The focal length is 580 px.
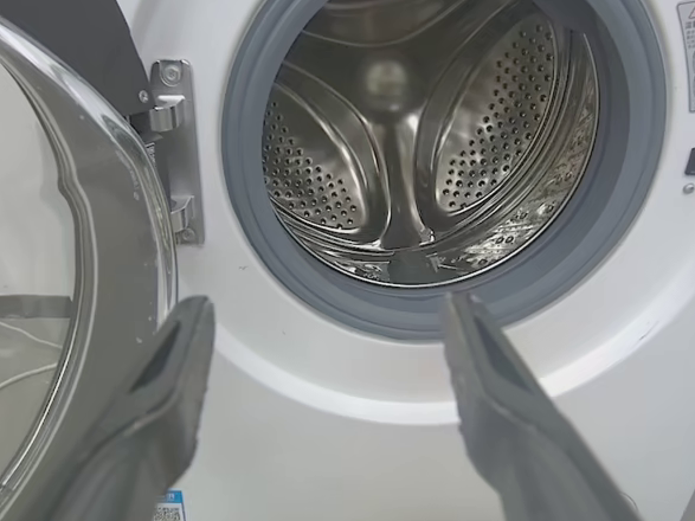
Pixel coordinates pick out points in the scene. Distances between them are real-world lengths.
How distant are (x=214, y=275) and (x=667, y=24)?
39.3cm

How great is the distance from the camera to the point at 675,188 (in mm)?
479

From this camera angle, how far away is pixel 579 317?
0.529 meters

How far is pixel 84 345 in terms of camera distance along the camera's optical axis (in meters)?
0.336

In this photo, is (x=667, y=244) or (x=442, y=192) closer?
(x=667, y=244)

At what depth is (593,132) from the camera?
1.616 feet

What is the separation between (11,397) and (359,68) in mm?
616

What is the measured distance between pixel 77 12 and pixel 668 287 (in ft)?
1.627

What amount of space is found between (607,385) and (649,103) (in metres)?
0.253

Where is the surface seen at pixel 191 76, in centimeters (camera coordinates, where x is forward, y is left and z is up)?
(42.5, 11.3, 13.3)

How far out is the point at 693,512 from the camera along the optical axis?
0.746 metres

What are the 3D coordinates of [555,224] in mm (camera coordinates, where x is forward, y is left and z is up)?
(528, -186, 32)

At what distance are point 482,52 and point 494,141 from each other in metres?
0.120

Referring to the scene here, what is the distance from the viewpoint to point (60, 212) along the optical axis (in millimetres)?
295

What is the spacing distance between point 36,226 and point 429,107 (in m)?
0.623

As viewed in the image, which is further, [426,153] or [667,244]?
[426,153]

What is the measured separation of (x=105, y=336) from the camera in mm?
338

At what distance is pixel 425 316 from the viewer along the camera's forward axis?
52.2cm

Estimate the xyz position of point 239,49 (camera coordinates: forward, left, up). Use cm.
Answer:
(42.4, 7.8, 15.2)

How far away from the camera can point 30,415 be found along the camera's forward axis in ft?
1.069

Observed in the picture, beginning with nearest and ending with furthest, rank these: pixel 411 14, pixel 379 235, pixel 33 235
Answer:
pixel 33 235 < pixel 411 14 < pixel 379 235

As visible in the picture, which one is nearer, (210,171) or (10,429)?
(10,429)

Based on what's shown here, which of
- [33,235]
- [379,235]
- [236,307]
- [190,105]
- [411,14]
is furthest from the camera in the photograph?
[379,235]
